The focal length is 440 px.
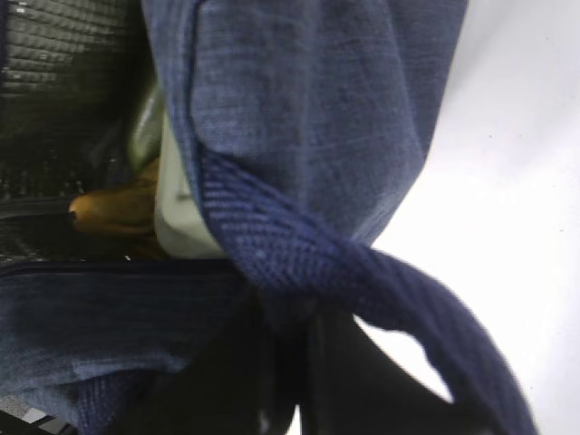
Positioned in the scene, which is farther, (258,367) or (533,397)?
(533,397)

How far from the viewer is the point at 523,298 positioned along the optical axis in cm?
28.2

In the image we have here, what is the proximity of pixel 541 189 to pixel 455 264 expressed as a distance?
0.068 m

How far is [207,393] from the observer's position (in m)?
0.065

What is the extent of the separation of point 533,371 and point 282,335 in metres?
0.264

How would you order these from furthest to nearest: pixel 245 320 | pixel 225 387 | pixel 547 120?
pixel 547 120, pixel 245 320, pixel 225 387

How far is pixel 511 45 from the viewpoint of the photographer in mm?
268

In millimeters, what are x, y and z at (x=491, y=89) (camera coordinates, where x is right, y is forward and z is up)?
(122, 273, 68)

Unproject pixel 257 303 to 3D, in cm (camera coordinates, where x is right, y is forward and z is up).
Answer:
(-0.7, 9.4, -2.2)

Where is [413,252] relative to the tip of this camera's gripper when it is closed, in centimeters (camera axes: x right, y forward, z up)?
(8.2, 17.6, -0.9)

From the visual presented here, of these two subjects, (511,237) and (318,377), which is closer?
(318,377)

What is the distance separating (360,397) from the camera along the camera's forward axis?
6.3 cm

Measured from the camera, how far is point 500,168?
0.907 ft

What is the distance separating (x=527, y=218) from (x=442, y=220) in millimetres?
49

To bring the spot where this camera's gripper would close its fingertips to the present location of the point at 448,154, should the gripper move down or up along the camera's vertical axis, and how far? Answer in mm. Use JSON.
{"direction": "up", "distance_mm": 55}

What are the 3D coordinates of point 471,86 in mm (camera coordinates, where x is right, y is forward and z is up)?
(111, 276, 71)

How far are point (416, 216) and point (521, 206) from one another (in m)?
0.062

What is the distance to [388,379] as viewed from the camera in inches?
2.71

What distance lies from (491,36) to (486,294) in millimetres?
160

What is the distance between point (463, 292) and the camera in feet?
0.956

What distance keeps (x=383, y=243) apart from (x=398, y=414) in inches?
9.73

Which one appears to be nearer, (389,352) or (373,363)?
(373,363)

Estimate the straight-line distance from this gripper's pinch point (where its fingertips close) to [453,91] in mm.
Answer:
209

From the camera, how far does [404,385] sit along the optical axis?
0.220ft

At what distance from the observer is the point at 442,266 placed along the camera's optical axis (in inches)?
11.53

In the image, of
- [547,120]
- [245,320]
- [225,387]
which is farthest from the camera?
[547,120]

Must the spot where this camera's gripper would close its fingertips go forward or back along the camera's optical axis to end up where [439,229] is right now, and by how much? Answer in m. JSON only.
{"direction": "forward", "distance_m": 0.169}
